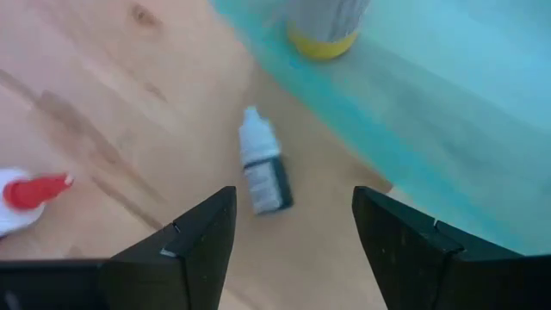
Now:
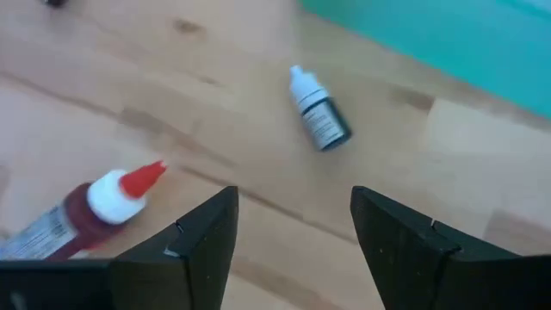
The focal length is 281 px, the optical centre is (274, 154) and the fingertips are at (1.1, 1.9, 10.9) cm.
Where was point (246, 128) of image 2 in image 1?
[181, 158]
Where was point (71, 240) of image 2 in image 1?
out of view
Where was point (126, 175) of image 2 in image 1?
[18, 181]
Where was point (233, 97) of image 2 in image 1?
[176, 119]
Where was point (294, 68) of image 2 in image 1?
[249, 111]
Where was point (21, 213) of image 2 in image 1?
out of view
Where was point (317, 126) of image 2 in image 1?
[256, 187]
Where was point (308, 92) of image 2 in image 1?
[257, 143]
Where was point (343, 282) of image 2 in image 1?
out of view
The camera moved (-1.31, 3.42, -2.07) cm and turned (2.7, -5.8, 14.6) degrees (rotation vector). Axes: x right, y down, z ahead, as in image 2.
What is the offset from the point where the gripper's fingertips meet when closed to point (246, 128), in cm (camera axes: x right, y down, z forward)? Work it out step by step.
Same point in image 1: (181, 158)
Lens distortion: small
Corrected for the turn = (181, 158) rotated by (-2.7, 5.8, -14.6) degrees = (217, 190)
Shift in y = 190 − 128 = 62 px
Pixels from centre = 190 − 154 = 36 px
Depth = (focal length × move down − pixels from centre × move ahead) / shift = (281 × 3.42 − 36 × (-2.07)) / 62 = (961.02 − (-74.52)) / 62 = 1035.54 / 62 = 16.7 cm
Right of the camera = (x − centre x) × depth / focal length = (246 − 274) × 16.7 / 281 = -1.7 cm
Down from the camera = (y − centre y) × depth / focal length = (128 − 154) × 16.7 / 281 = -1.5 cm
Offset = (right, down, depth) − fingertips = (-1.7, -1.5, 16.7) − (1.1, 1.9, 10.9) = (-2.8, -3.4, 5.8) cm
Would the fingertips close on that exact spot? no
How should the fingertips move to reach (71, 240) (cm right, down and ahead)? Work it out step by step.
Same point in image 1: out of view, so can't triangulate
Depth by eye ≈ 14.8 cm
Right of the camera ≈ -10.9 cm
Down from the camera ≈ 4.6 cm
Offset = (right, down, depth) − fingertips = (-10.9, 4.6, 14.8) − (1.1, 1.9, 10.9) = (-12.0, 2.7, 3.9) cm
Would the fingertips close on that exact spot? no
